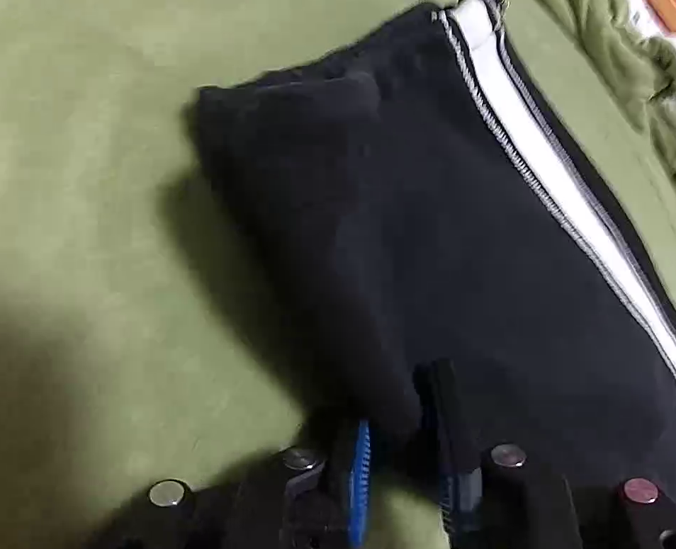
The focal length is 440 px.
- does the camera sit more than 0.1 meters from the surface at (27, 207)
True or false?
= false
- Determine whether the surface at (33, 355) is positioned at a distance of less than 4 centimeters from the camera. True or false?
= false
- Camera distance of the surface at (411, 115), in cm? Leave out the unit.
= 16.4
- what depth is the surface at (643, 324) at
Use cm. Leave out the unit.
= 23.8
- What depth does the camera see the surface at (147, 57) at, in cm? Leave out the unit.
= 10.4
